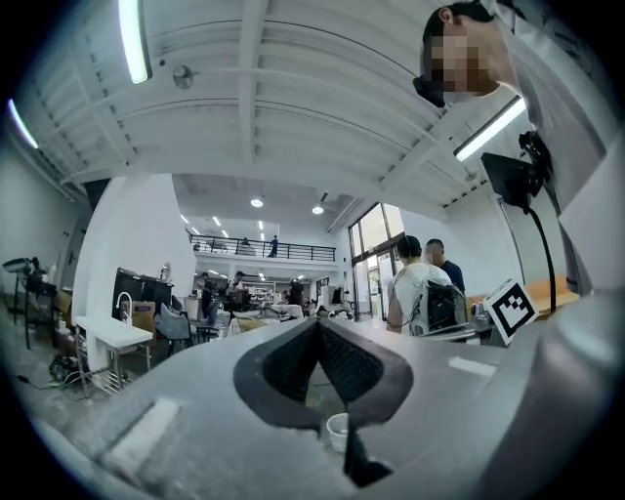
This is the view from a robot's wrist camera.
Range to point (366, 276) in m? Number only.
5.80
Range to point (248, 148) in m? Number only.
1.32
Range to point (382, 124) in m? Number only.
1.23
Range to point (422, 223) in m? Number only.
3.26
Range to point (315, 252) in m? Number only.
7.25
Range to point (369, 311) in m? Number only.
5.28
